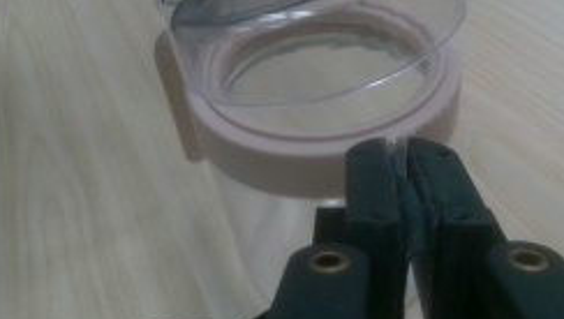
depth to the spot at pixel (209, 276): 8 inches
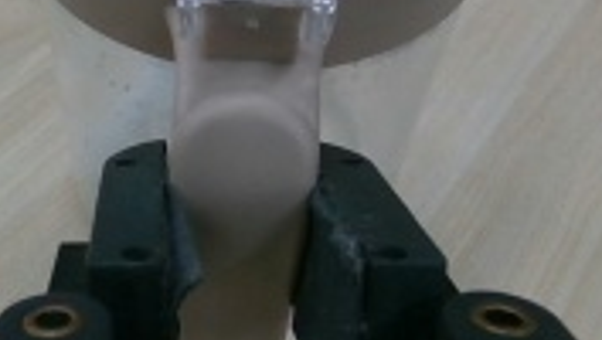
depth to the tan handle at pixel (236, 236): 3 inches
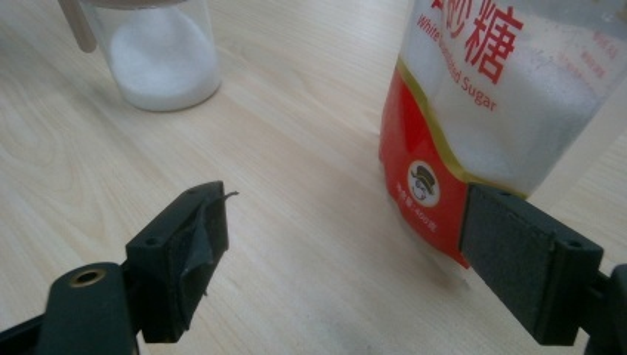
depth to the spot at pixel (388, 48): 13 inches
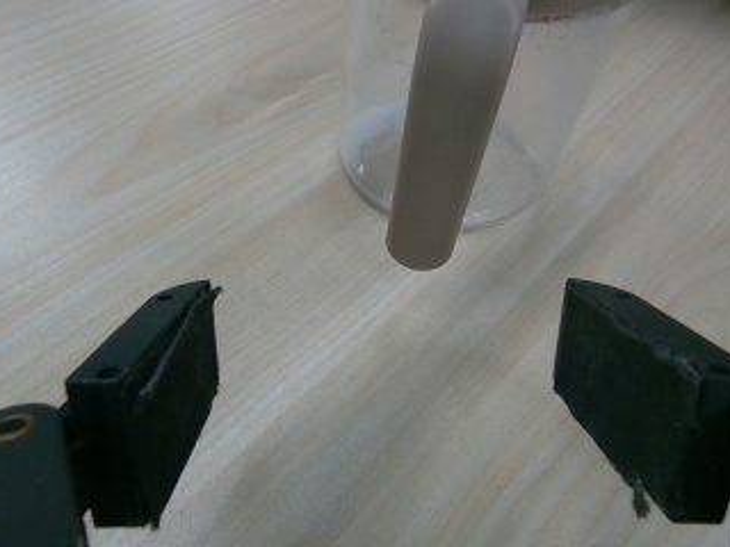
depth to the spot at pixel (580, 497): 5 inches
